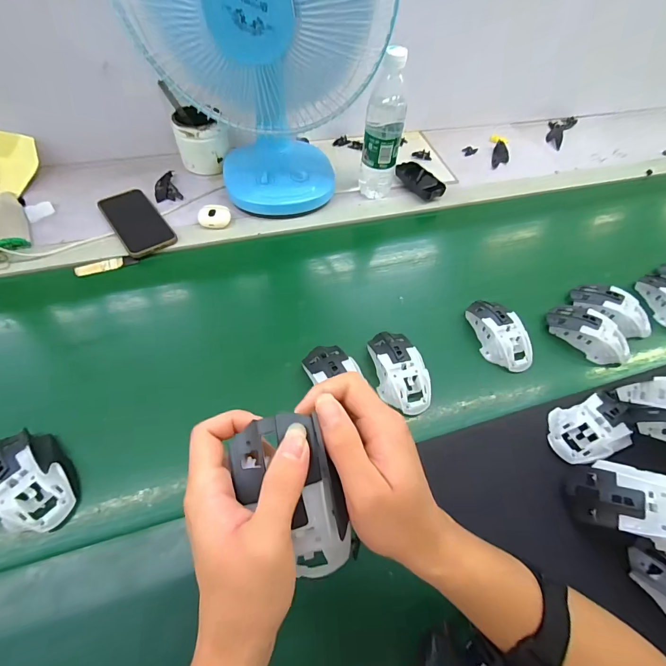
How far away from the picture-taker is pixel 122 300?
2.903 ft

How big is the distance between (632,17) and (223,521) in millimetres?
1824

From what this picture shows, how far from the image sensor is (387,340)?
0.468 m

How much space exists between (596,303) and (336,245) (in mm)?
506

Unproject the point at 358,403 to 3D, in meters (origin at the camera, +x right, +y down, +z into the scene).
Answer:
(0.016, 0.045, 0.225)

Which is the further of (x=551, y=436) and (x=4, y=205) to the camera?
(x=4, y=205)

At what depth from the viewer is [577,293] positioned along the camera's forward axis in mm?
548

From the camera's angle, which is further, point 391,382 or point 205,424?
point 391,382

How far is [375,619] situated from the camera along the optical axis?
0.326 meters

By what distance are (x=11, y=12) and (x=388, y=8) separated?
526mm

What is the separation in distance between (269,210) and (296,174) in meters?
0.078

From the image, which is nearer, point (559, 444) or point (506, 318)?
point (559, 444)

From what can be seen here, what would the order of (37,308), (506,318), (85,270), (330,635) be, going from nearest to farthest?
1. (330,635)
2. (506,318)
3. (85,270)
4. (37,308)

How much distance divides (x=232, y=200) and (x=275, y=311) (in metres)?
0.331

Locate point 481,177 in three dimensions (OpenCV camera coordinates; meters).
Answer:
(0.315, -0.330, 0.751)

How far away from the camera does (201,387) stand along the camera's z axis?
1.046 metres

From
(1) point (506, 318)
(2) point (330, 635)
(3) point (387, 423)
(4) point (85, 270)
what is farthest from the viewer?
(4) point (85, 270)

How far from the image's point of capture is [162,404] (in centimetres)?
100.2

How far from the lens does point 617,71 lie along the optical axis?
1.285 m

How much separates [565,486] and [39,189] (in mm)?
924

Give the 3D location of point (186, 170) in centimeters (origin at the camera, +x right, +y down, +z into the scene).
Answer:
(-29.0, -32.1, 69.9)

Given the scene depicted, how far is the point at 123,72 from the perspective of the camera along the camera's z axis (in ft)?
2.020

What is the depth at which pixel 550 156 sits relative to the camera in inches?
31.62
